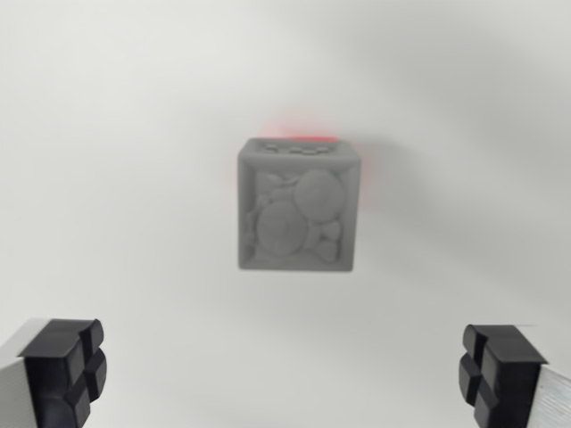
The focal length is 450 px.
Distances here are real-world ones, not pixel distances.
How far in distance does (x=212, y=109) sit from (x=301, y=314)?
0.522 ft

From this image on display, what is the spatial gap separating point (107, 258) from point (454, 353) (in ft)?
0.869

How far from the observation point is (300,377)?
34.9 cm

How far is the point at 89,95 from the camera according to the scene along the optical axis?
29.5cm

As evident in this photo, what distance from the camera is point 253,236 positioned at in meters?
0.208

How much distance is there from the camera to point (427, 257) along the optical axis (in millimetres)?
321

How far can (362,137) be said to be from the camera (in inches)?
11.79

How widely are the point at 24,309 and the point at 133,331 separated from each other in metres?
0.081

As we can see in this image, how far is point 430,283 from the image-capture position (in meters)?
0.327

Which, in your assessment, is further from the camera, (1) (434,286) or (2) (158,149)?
(1) (434,286)

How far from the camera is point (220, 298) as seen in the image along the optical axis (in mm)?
332

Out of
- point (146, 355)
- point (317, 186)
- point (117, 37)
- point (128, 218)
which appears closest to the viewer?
point (317, 186)

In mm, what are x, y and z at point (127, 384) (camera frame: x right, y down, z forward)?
(-128, 131, 353)

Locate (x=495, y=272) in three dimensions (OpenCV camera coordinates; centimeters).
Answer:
(14.4, 4.1, 32.3)

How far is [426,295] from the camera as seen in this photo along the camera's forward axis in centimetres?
32.9

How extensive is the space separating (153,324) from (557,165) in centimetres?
30.4

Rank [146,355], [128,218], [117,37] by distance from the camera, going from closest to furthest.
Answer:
1. [117,37]
2. [128,218]
3. [146,355]

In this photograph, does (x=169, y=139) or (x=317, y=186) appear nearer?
(x=317, y=186)

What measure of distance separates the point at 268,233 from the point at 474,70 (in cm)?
17.9

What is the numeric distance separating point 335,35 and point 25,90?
0.663ft

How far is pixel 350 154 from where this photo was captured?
20.8 cm

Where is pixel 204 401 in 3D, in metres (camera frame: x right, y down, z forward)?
(-0.069, 0.146, 0.356)

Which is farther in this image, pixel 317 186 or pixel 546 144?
pixel 546 144
